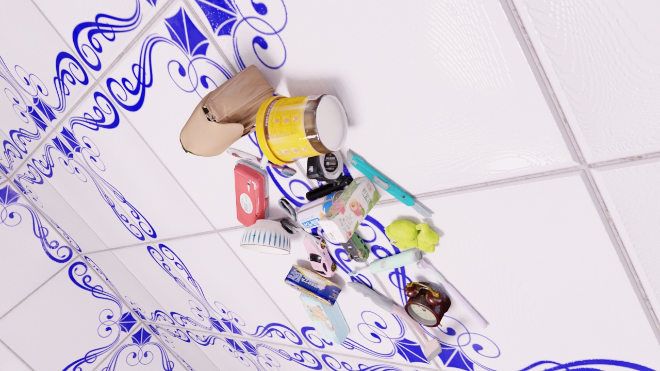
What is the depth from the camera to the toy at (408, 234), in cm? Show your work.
Edge pixels: (384, 232), (439, 238)
Physical span across the view ~ 10.1 cm
Span in pixels = sqrt((439 - 384)**2 + (238 - 232)**2) = 55 px
Focal length ~ 470 px
Distance from the camera = focal length * physical span / span in pixels = 470 * 10.1 / 55 = 86.3 cm
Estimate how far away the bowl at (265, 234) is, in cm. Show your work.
Edge pixels: (240, 238), (290, 245)
Physical span across the view ~ 11.6 cm
Span in pixels = sqrt((290 - 240)**2 + (245 - 238)**2) = 50 px
Distance from the camera = focal length * physical span / span in pixels = 470 * 11.6 / 50 = 109.0 cm
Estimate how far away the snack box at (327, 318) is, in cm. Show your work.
Edge pixels: (302, 292), (328, 342)
Physical span across the view ~ 14.7 cm
Span in pixels = sqrt((328 - 302)**2 + (342 - 292)**2) = 56 px
Distance from the camera = focal length * physical span / span in pixels = 470 * 14.7 / 56 = 123.4 cm
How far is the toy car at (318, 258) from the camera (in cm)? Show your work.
Edge pixels: (306, 237), (327, 277)
Physical span across the view ~ 10.6 cm
Span in pixels = sqrt((327 - 306)**2 + (277 - 237)**2) = 45 px
Distance from the camera = focal length * physical span / span in pixels = 470 * 10.6 / 45 = 110.7 cm
